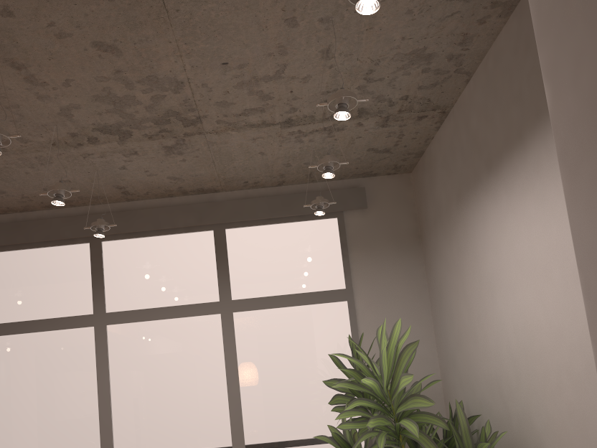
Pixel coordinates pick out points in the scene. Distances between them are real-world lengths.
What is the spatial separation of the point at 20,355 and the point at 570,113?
478 cm

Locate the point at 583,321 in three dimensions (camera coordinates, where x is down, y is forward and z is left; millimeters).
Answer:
(397, 2607, -1155)

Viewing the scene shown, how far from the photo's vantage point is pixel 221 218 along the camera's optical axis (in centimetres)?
515

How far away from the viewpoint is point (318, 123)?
13.4 feet

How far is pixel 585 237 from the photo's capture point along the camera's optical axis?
109 cm

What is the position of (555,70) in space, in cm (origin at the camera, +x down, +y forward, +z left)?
(-27, 115, -45)

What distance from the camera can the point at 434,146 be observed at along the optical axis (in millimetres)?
4589

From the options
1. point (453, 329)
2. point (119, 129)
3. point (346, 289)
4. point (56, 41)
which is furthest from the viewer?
point (346, 289)

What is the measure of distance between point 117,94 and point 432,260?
2686 mm

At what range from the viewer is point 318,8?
2846mm

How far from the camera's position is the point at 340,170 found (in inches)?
199

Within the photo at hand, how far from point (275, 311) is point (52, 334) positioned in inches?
70.6

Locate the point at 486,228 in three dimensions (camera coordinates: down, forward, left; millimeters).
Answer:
(30, 3665, -1063)

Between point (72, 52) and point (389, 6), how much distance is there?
145 cm

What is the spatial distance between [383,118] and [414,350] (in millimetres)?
1546

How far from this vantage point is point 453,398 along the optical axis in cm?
463

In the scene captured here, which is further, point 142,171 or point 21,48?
point 142,171

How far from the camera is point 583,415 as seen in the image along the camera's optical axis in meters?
2.66

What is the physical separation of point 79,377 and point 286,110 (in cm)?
271

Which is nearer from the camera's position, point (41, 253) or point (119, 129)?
point (119, 129)

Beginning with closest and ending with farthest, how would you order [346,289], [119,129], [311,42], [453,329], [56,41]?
[56,41], [311,42], [119,129], [453,329], [346,289]

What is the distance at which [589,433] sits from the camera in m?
2.62

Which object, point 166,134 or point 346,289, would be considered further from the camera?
point 346,289
